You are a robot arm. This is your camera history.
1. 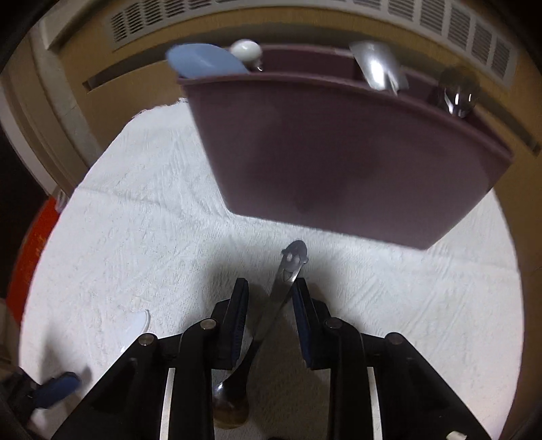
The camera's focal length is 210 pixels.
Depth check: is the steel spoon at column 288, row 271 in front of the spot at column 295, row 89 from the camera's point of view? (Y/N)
N.
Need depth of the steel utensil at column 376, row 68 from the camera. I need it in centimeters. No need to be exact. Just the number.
9
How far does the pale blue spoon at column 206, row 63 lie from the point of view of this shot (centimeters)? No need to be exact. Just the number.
7
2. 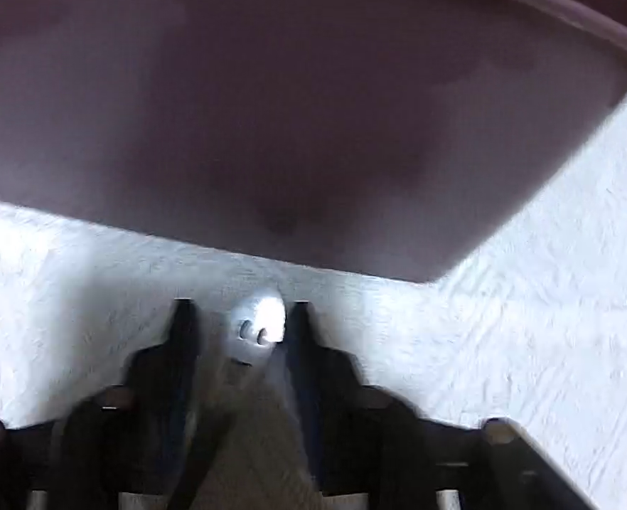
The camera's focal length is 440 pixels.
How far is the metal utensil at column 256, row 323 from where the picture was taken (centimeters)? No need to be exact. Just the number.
12
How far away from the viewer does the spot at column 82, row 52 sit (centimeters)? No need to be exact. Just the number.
6
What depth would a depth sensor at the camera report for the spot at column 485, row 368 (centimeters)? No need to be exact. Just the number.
13
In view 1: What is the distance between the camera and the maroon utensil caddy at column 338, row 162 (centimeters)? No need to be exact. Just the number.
9
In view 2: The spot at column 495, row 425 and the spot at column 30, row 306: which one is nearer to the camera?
spot at column 495, row 425
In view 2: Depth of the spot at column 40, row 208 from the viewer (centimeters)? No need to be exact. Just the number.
12
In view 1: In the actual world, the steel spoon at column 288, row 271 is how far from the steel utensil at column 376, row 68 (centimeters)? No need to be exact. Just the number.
14
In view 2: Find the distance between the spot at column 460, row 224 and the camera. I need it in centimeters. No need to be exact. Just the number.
11
